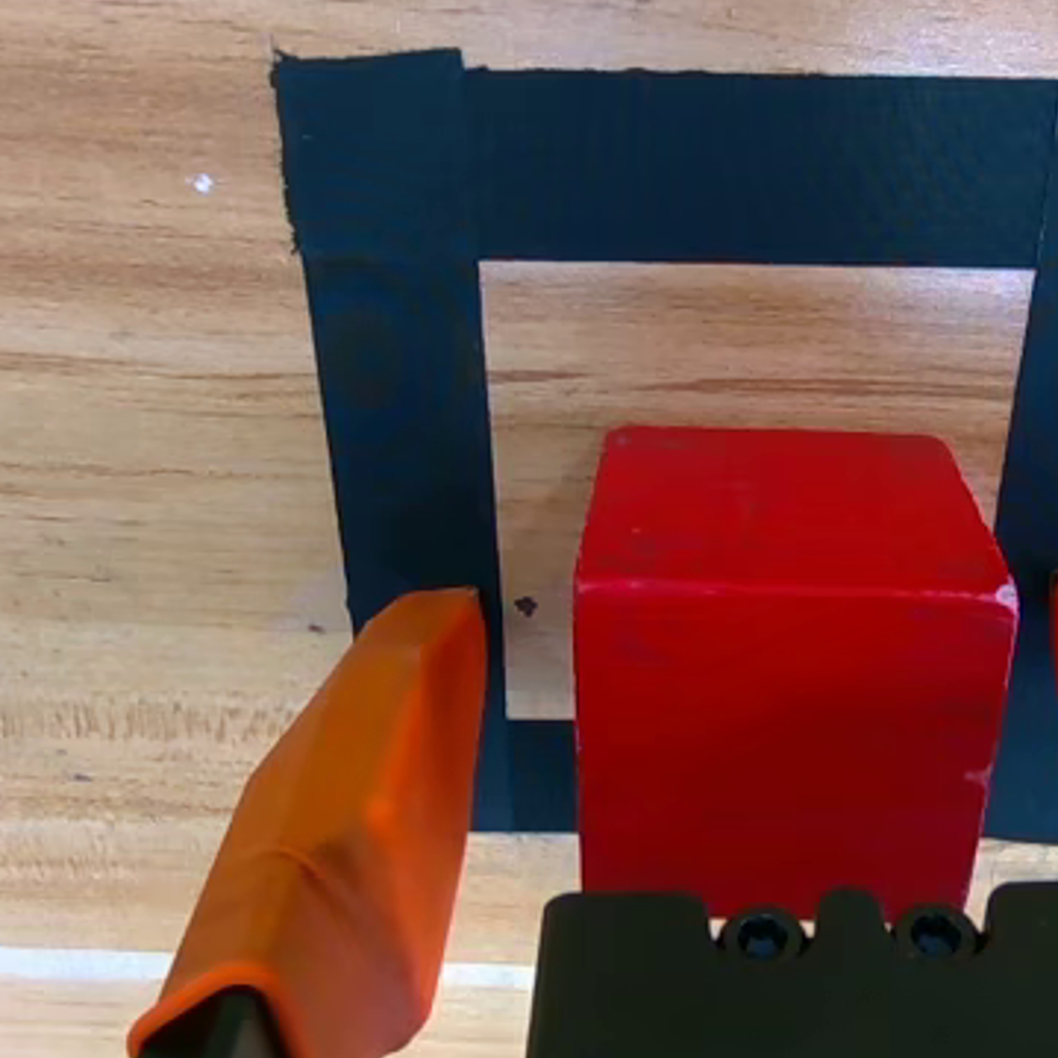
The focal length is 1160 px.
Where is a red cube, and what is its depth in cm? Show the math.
Location: (792, 595)
Edges: (578, 668), (1007, 679)
Span in the image = √((1007 - 578)² + (679 - 668)²) = 429 px
Real span ≈ 4.0 cm
Depth = focal length · real span / span in the image = 1160 · 4.0 / 429 = 10.8 cm
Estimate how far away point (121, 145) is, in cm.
12.4
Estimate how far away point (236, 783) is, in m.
0.165
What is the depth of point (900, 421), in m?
0.138
